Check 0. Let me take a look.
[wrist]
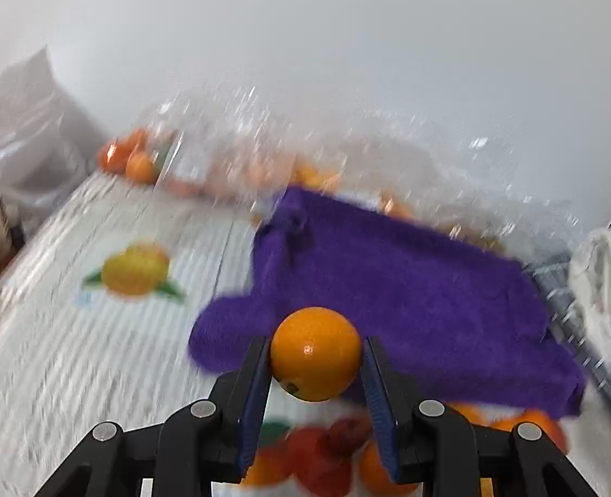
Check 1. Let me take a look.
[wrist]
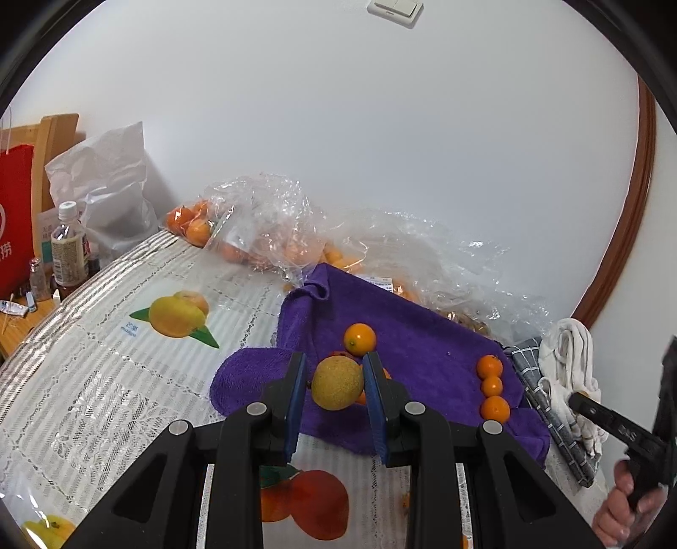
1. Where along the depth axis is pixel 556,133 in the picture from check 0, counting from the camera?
~16.8 inches
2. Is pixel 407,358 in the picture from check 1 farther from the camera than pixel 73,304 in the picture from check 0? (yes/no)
yes
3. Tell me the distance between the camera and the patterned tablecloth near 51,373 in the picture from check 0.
~5.9 inches
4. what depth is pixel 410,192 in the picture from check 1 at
~15.8 inches
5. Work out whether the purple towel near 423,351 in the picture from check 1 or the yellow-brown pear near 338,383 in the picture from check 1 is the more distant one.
the purple towel
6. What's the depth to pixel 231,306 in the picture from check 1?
~9.9 inches
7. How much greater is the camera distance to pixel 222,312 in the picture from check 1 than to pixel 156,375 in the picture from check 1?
~3.4 inches
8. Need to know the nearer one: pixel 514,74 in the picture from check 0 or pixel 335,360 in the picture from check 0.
pixel 335,360 in the picture from check 0
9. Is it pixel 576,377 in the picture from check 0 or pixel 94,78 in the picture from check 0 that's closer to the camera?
pixel 576,377 in the picture from check 0
